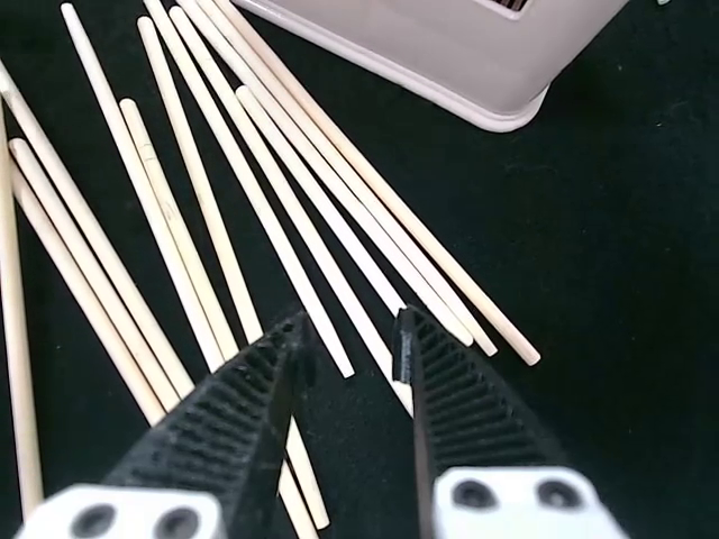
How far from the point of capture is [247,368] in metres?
0.11

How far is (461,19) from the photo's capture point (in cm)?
15.4

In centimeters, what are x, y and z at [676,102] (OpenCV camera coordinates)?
(13.1, -6.5, 20.6)

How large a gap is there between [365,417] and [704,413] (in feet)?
0.41

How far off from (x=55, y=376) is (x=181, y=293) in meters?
0.05

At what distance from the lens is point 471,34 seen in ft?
0.52

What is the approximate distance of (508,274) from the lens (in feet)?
0.62

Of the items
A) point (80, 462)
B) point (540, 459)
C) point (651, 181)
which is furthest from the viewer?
point (651, 181)

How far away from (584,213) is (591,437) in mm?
82

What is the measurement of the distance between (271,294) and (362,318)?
0.03m

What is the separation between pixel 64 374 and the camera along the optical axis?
0.560ft

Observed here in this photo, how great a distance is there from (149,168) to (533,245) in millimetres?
143

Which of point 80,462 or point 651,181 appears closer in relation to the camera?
point 80,462

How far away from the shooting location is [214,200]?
182 mm

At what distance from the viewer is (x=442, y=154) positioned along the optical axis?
0.20m

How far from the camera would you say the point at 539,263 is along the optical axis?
0.19 m

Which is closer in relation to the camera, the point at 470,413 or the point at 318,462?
the point at 470,413

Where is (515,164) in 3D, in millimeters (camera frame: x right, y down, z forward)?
(62, -38, 197)

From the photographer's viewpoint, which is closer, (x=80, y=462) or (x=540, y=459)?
(x=540, y=459)

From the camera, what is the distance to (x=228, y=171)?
18.6 centimetres

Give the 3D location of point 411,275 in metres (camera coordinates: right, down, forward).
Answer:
(0.021, 0.005, 0.182)

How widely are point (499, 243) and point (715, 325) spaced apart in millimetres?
86

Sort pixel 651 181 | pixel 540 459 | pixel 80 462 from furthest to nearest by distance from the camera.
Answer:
pixel 651 181 → pixel 80 462 → pixel 540 459
